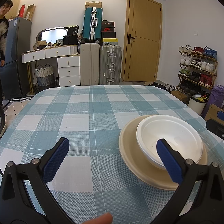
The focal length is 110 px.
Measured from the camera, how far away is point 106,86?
60.1 centimetres

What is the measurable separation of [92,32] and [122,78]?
58.54 inches

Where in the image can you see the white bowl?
(169, 140)

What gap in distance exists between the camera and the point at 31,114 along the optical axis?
1.027 feet

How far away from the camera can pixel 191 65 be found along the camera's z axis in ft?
4.594

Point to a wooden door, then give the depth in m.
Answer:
(142,41), 2.248 m

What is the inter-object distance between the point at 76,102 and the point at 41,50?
177.5cm

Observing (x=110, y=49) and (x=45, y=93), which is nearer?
(x=45, y=93)

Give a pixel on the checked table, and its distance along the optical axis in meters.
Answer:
[84, 110], 0.367 meters

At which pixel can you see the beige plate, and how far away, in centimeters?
(150,170), 14.4 centimeters

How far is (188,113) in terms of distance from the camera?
40.3 cm

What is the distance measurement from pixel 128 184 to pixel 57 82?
7.061ft

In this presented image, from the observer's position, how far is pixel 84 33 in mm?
1493

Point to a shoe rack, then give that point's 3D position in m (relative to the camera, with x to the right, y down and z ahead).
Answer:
[198,67], at (1.517, -0.763, 1.266)

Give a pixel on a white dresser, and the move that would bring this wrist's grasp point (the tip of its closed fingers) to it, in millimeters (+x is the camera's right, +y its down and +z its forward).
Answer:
(67, 62), offset (-797, -901, 1465)

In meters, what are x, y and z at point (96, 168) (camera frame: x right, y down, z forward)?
(-0.030, 0.111, 0.187)

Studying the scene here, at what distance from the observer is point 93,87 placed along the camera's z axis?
58.4 centimetres

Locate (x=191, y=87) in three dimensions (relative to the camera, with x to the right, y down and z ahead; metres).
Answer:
(1.630, -0.490, 1.679)

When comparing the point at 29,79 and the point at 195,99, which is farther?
the point at 29,79

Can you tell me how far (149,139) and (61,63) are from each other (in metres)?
1.915

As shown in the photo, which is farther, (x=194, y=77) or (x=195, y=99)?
(x=194, y=77)

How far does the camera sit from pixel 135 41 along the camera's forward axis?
7.248 feet

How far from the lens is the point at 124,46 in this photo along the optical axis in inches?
86.99
